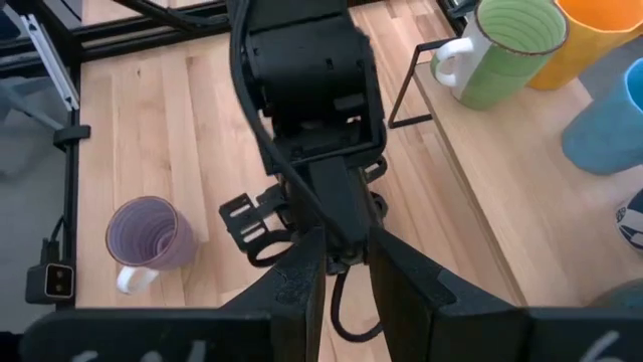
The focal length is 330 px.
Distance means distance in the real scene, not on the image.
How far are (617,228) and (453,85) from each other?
8.86 inches

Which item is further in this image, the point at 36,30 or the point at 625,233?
the point at 36,30

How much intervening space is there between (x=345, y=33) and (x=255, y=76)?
5.5cm

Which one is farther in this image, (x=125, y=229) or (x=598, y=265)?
(x=125, y=229)

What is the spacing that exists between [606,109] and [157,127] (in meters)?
0.61

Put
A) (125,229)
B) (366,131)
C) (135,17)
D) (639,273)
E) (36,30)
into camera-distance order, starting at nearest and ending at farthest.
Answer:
(366,131)
(639,273)
(125,229)
(36,30)
(135,17)

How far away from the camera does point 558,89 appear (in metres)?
0.40

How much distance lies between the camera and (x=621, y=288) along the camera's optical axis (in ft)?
0.93

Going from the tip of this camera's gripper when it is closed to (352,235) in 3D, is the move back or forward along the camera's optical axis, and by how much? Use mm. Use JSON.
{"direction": "forward", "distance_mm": 76}

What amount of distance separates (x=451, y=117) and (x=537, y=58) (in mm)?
108

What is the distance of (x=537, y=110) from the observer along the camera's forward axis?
1.290 ft

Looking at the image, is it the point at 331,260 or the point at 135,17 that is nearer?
the point at 331,260

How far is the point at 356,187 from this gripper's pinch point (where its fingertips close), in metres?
0.10

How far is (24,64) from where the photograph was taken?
59.6cm

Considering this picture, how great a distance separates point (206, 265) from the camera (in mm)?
468

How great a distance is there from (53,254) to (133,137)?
214mm

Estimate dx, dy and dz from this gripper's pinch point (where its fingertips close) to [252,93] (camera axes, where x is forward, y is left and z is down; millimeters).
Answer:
(79, 49, -70)

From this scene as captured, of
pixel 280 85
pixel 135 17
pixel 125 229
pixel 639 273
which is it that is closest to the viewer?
pixel 280 85

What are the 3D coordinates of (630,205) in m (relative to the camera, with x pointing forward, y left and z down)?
(0.319, -0.308, 0.023)

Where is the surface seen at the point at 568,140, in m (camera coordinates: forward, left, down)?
(0.362, -0.280, -0.047)

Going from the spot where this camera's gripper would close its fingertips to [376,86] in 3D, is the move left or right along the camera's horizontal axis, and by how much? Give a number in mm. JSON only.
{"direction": "right", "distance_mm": 25}

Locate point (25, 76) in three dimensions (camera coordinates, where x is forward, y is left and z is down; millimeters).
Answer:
(621, 563, -203)

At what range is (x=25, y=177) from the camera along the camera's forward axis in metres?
1.44

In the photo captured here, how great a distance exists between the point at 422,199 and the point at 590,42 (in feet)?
0.89

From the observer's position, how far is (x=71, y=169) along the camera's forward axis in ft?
1.75

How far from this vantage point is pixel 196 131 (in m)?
0.56

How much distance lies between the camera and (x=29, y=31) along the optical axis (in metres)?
0.53
